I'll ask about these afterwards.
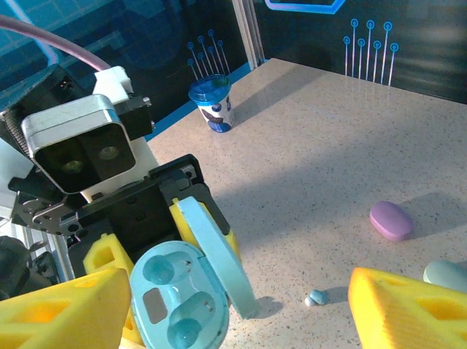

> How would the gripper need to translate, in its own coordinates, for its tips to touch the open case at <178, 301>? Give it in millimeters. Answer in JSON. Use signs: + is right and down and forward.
{"right_mm": -27, "down_mm": 36, "forward_mm": 23}
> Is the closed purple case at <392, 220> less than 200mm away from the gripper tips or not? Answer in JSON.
{"estimate": false}
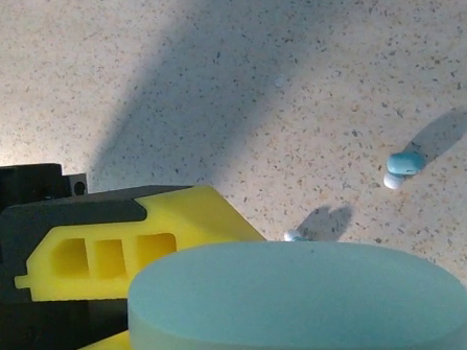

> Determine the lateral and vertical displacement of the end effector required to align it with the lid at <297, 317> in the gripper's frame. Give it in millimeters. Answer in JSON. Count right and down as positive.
{"right_mm": 9, "down_mm": -27}
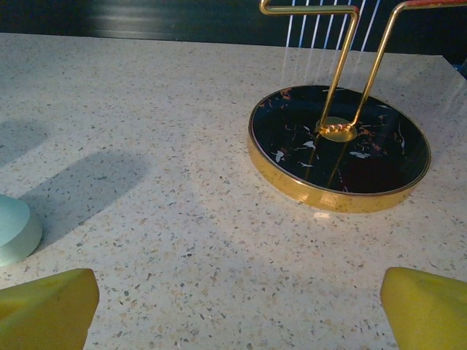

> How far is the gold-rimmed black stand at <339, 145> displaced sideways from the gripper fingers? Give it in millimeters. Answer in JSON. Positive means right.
{"right_mm": 85}
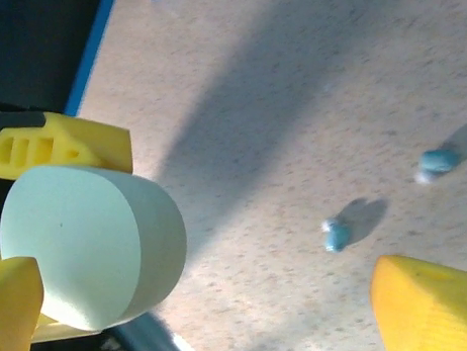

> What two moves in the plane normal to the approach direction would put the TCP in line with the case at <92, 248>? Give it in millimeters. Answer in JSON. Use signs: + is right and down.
{"right_mm": -28, "down_mm": -3}
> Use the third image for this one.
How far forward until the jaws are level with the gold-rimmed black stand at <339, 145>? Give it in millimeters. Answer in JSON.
{"estimate_mm": 155}
